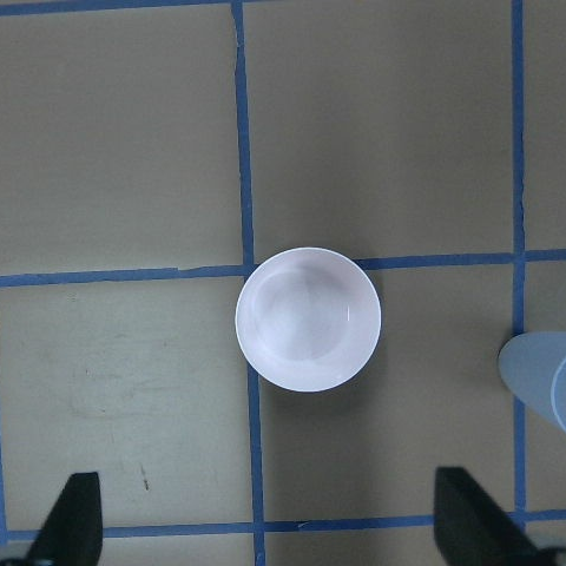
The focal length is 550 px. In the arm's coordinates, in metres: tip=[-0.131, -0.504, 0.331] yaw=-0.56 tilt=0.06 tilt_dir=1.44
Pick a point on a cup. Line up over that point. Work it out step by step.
Cup: pixel (546, 368)
Spot straight below the gripper: (244, 330)
Offset right in the image ≈ 0.221 m
Offset up in the image ≈ -0.020 m
Image right, in the arm's axes = (cos(yaw), sin(yaw)) = (cos(-0.56), sin(-0.56)) = (0.847, -0.531)
Image up, in the arm's axes = (-sin(yaw), cos(yaw)) = (0.531, 0.847)
Move = offset right × image right + offset up × image up = 0.221 × (0.847, -0.531) + (-0.020) × (0.531, 0.847) = (0.177, -0.134) m
Goal = tip + move = (-0.131, -0.504) + (0.177, -0.134) = (0.046, -0.638) m
Length of the move = √(0.177² + (-0.134)²) = 0.222 m
Lined up before the move (within 0.02 m)? 0.222 ≥ 0.02, so no
